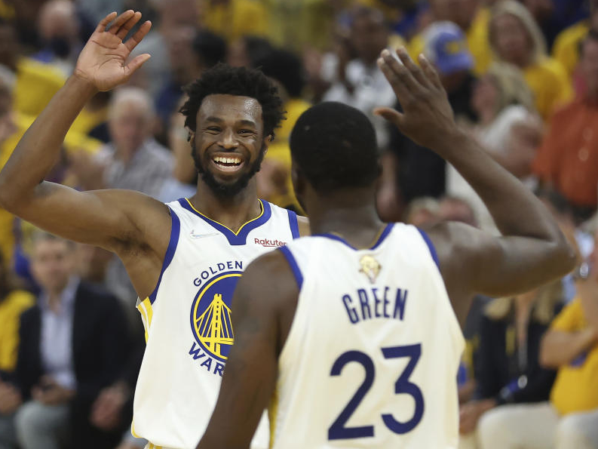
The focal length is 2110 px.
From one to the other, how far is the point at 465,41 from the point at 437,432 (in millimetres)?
13308

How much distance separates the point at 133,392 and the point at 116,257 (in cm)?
209

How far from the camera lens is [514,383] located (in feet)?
42.7

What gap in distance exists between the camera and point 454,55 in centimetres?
1682

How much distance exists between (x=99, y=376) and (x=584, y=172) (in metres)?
4.00

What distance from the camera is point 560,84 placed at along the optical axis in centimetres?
1752

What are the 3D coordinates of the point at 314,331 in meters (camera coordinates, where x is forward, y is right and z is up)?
(5.39, 0.04, -0.27)

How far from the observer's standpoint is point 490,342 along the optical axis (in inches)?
523

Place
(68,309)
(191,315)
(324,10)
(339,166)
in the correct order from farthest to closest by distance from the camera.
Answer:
(324,10), (68,309), (191,315), (339,166)

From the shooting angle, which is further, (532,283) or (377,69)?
(377,69)

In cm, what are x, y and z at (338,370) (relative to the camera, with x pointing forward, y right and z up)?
(545, 10, -38)

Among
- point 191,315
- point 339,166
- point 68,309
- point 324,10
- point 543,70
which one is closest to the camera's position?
point 339,166

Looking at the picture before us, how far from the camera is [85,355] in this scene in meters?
14.4

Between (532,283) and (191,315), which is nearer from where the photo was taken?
(532,283)

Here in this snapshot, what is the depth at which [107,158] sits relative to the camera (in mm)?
17144

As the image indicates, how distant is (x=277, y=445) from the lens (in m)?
5.57

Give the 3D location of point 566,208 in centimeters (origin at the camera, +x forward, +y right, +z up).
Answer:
(1374, 174, 10)

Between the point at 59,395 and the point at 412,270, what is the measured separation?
8.87 m

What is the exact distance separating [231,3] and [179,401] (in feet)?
52.9

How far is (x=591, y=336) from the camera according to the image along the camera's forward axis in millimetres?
12140

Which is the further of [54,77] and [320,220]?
[54,77]

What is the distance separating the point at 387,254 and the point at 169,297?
1838 mm

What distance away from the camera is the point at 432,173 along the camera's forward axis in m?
16.3
